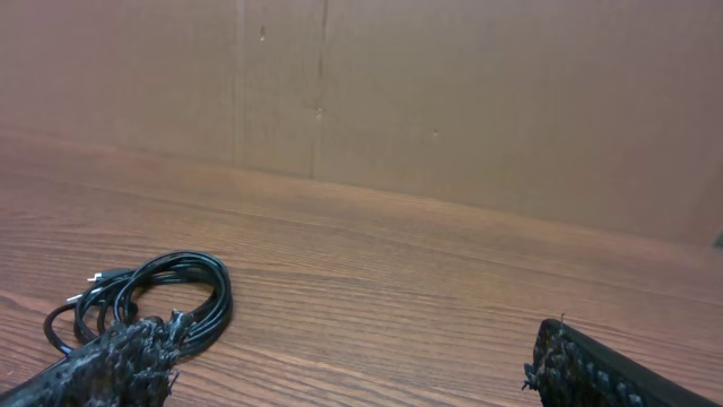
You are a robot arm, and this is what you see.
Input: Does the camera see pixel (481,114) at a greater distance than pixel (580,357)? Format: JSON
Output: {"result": true}
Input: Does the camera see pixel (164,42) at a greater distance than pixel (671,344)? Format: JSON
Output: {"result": true}
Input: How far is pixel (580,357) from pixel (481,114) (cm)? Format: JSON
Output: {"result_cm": 53.6}
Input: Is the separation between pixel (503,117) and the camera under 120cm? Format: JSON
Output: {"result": true}
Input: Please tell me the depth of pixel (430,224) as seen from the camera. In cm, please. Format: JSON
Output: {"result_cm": 54.3}
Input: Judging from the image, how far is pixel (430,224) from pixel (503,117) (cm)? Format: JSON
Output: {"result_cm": 20.1}
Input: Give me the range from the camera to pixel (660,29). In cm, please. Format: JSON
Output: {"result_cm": 48.5}
